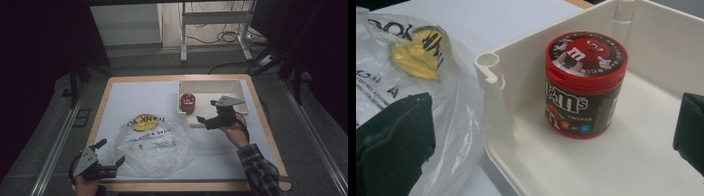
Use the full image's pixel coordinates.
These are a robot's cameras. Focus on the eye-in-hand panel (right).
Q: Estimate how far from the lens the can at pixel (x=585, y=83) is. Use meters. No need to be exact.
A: Maybe 0.18 meters.
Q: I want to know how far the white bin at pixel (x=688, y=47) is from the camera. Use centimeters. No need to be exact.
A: 23 centimeters from the camera.
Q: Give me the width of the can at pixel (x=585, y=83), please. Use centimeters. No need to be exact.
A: Something like 6 centimeters.
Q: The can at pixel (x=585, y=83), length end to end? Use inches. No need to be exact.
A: Around 4 inches, longest side.
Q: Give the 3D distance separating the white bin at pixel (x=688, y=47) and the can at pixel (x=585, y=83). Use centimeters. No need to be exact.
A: My estimate is 13 centimeters.
